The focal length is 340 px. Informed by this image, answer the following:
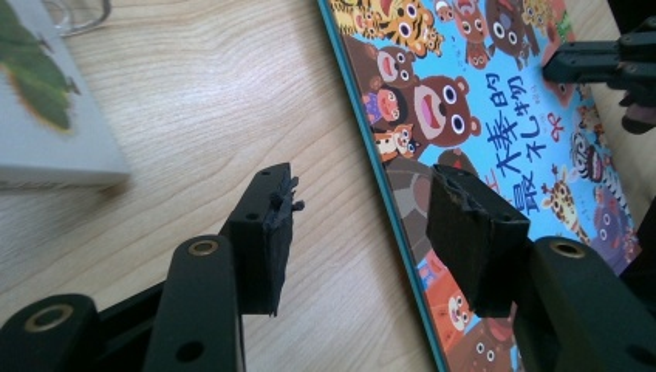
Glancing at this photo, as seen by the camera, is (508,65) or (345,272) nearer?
(345,272)

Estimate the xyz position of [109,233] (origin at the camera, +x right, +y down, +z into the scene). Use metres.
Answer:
(-0.083, 0.018, 0.127)

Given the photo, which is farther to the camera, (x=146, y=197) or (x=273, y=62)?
(x=273, y=62)

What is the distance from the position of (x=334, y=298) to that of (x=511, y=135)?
0.533 ft

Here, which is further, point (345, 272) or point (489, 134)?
point (489, 134)

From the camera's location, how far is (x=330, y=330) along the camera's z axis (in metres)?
0.165

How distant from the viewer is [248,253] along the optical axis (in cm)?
7.8

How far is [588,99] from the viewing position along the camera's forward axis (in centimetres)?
29.4

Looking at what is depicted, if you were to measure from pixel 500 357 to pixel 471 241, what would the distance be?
0.152m

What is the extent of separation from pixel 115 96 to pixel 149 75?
0.65 inches

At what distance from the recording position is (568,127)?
269 mm

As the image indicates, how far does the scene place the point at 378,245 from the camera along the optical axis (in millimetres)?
186

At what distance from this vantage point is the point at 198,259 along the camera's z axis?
0.069 meters

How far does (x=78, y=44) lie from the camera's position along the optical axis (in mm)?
131

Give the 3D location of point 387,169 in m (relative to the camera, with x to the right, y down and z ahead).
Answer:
(0.030, -0.008, 0.170)

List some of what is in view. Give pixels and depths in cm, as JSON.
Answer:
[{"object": "picture book", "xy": [481, 117], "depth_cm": 21.4}]

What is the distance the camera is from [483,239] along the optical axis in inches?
3.03

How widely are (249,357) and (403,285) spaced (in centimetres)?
9.1
